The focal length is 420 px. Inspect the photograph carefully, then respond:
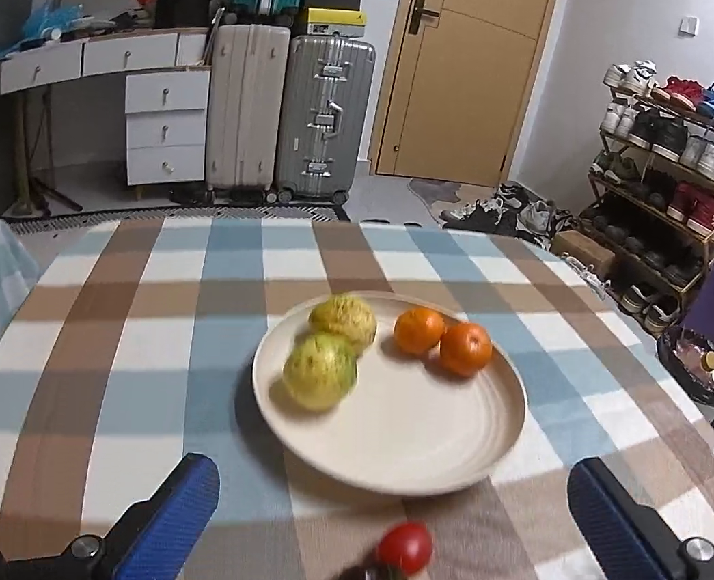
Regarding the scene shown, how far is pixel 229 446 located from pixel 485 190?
2.61 m

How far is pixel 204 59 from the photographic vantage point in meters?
1.45

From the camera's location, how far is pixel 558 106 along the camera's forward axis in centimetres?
219.7

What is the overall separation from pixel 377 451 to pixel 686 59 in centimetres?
217.8

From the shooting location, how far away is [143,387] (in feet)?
0.92

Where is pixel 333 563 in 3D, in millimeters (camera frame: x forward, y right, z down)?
(193, -16, 147)

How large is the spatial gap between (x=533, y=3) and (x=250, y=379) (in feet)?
8.95

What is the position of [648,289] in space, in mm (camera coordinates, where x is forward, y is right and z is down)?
(1425, 1182, -33)

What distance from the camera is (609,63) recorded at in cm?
176.1

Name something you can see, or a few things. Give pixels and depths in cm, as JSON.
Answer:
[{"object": "white drawer desk", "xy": [158, 106], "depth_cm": 145.1}, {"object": "crowded shoe rack", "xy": [671, 161], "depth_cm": 123.4}, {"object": "tan door", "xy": [473, 38], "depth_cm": 206.0}, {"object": "cream plate", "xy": [404, 434], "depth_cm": 27.7}]

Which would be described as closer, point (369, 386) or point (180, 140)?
point (369, 386)

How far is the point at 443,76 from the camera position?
7.130 ft

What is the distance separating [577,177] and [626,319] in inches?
40.42

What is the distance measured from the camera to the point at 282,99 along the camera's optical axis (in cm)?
161.4

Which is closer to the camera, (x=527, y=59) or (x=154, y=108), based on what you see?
(x=154, y=108)

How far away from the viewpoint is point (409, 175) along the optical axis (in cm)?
249.9

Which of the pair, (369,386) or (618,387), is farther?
(618,387)

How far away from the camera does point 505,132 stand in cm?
246.6
